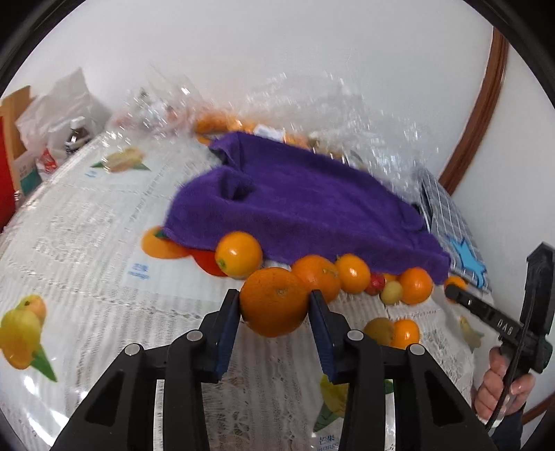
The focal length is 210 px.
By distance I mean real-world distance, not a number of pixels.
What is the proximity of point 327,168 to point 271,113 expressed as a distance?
0.553 feet

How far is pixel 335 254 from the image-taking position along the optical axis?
19.4 cm

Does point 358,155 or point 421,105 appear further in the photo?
point 421,105

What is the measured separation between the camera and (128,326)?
104 millimetres

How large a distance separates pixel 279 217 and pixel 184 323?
0.11 metres

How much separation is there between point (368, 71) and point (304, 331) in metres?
0.57

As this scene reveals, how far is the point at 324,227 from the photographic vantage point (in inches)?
7.14

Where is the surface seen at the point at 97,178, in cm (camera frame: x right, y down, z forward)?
(-21.2, -7.4, 18.1)

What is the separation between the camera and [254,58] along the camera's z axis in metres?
0.34

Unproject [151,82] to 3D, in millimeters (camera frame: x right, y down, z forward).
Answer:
(-214, -275, 247)

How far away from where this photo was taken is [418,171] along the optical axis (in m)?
0.36

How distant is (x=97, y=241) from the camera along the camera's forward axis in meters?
0.13

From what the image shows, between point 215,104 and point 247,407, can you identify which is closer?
point 247,407

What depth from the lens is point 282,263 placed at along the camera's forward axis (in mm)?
189

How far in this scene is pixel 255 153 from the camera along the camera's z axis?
1.017ft

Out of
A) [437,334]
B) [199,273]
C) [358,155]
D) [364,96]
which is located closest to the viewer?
[199,273]

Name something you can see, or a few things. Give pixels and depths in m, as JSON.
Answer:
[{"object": "dimpled round orange", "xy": [273, 301], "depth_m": 0.102}]

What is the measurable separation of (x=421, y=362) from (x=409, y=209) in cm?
35.5
